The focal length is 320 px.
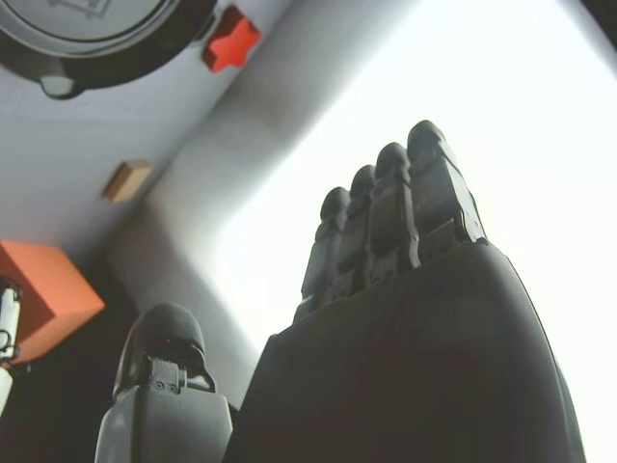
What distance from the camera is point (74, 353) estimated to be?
51.7cm

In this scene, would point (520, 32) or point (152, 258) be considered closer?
point (520, 32)

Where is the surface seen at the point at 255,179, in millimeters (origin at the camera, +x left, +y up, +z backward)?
(101, 90, -431)

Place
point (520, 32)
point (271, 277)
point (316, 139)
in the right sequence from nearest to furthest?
point (520, 32)
point (316, 139)
point (271, 277)

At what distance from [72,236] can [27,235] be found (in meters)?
0.072

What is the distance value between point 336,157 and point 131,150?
9.27 inches

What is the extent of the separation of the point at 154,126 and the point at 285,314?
1.001ft

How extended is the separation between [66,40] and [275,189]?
254 mm

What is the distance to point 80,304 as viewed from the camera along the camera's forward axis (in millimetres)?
376

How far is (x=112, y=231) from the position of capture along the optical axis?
1.602 ft

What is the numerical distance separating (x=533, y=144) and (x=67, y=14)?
0.406 metres

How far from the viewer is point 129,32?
0.233 metres

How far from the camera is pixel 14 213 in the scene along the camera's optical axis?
307 mm

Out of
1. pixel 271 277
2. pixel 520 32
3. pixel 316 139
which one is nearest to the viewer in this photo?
pixel 520 32

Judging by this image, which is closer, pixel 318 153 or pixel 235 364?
pixel 318 153

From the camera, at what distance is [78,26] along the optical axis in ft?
0.667

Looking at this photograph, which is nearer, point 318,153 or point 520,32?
point 520,32

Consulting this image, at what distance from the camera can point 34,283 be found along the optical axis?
1.077ft

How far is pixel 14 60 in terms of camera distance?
17.7 centimetres

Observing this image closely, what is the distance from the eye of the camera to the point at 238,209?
453mm

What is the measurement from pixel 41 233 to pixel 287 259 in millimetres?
294

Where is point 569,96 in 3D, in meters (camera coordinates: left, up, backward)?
(-0.235, 0.147, -0.307)

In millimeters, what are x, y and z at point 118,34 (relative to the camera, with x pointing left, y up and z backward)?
(155, 155, -228)
